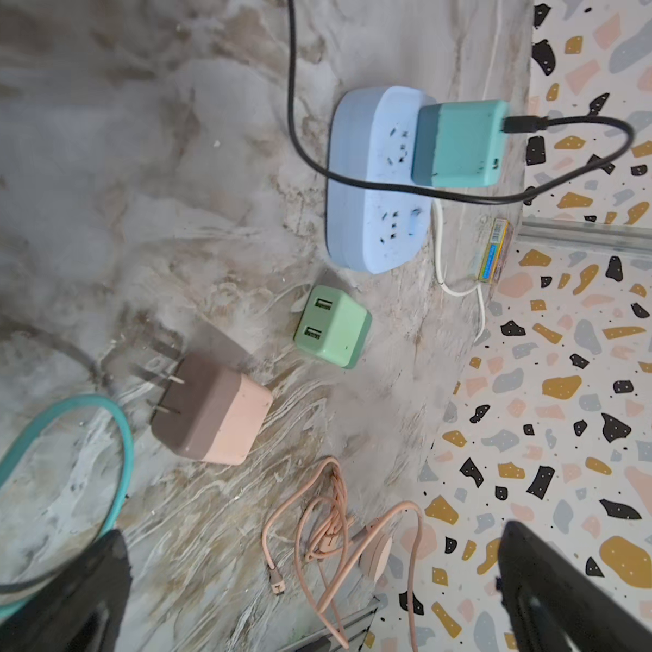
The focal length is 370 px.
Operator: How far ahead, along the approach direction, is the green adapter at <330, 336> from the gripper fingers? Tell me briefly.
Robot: Roughly 0.134 m ahead of the tips.
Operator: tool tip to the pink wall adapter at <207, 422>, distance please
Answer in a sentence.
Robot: I'd put it at 0.076 m.
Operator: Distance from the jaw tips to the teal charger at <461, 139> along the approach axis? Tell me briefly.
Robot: Roughly 0.168 m ahead of the tips.
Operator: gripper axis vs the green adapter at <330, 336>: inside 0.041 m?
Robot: Yes
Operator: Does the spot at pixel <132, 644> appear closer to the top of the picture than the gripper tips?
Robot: No.
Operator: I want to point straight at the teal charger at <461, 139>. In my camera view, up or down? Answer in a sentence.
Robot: Shift up.
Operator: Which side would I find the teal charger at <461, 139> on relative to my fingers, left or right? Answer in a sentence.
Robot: The answer is right.
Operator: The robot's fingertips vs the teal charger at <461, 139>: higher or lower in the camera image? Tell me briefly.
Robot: In the camera image, the robot's fingertips appear lower than the teal charger at <461, 139>.
